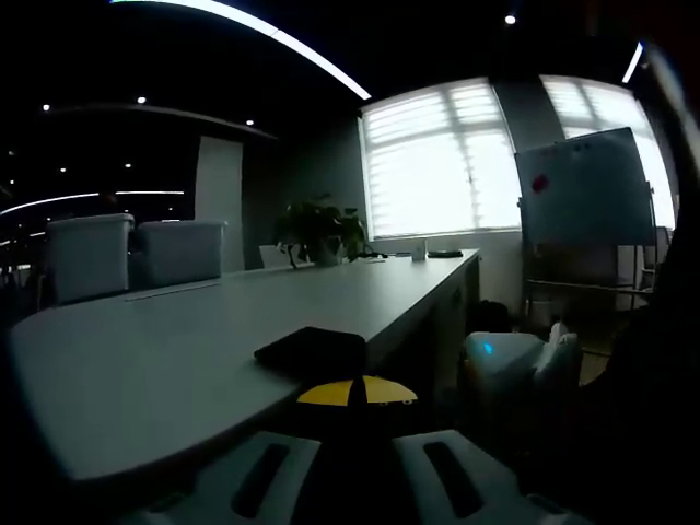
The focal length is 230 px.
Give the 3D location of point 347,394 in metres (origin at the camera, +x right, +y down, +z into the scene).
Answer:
(-0.004, 0.054, 0.086)

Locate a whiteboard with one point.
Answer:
(585, 186)

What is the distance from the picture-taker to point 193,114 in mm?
1813

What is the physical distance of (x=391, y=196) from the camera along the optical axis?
2487 mm

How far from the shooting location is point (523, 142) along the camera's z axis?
1601 mm

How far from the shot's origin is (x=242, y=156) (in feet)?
9.51

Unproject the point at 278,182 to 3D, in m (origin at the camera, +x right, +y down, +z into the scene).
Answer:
(-1.271, -1.349, 3.400)

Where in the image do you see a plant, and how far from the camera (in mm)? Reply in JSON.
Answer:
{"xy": [319, 230], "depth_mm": 956}

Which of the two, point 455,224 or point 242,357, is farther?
point 455,224

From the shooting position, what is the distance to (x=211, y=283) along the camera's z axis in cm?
61.6

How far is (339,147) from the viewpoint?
108.23 inches

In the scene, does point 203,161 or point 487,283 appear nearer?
point 487,283

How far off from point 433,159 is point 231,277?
2208 mm

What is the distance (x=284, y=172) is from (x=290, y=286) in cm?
339.2

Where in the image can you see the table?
(164, 361)

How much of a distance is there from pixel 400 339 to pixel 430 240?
86.23 inches

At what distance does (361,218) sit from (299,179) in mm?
1264

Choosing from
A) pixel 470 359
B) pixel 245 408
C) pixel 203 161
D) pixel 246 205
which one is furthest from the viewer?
pixel 246 205

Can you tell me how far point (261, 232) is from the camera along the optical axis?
143.45 inches

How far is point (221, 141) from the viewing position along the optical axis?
8.313ft
